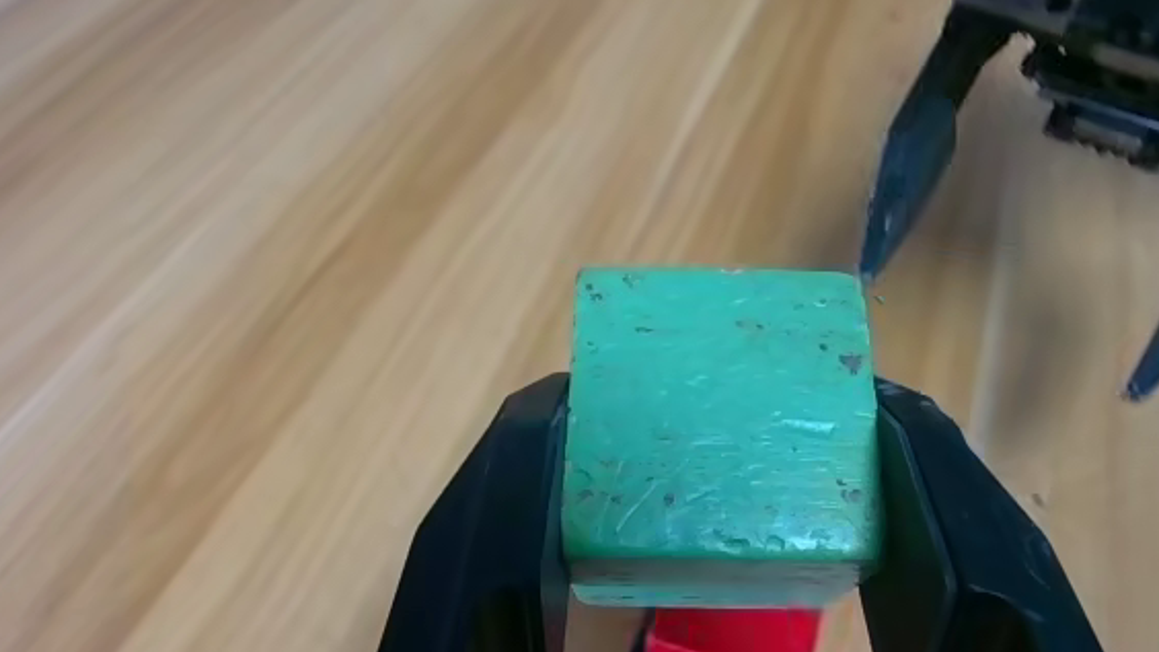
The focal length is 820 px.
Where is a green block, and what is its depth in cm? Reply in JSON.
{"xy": [718, 435], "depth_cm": 10.2}
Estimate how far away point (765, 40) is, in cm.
40.7
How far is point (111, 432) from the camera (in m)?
0.269
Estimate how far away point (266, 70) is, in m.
0.391
